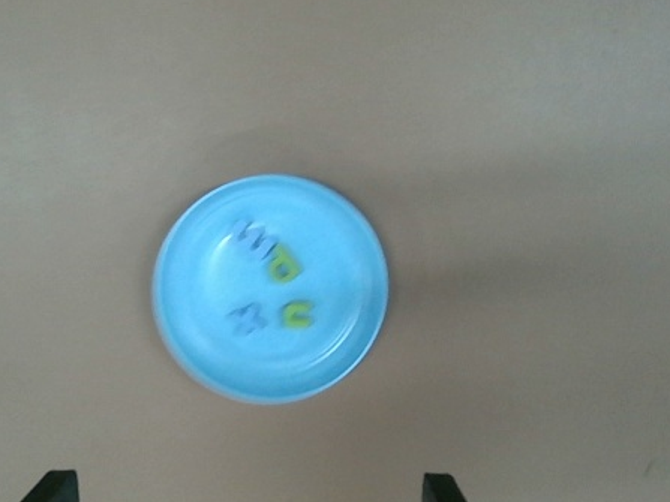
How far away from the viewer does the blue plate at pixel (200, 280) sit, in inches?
20.0 inches.

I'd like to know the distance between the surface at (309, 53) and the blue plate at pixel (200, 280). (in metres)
0.217 metres.

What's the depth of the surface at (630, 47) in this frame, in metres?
0.536 metres.

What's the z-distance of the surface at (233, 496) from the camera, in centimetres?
54.5 centimetres.

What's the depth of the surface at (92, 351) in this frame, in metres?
0.509 metres.

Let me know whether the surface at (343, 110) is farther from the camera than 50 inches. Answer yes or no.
No.

